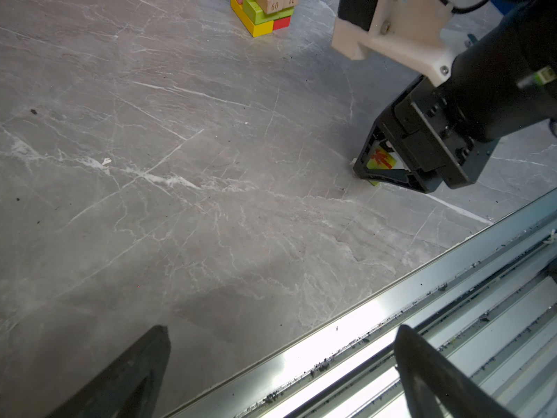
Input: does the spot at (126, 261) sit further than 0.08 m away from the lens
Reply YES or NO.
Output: YES
